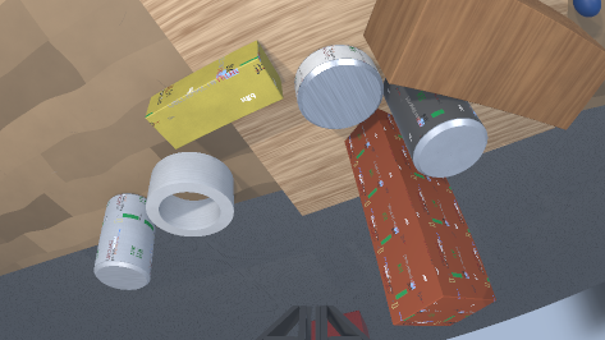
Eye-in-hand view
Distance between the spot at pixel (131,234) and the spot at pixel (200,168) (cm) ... 12 cm
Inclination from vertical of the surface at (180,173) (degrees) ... 0°
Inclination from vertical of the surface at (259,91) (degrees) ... 90°
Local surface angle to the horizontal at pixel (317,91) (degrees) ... 0°
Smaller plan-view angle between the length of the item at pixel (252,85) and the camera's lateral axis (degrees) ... 24°
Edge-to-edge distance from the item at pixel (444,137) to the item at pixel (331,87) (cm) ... 1 cm
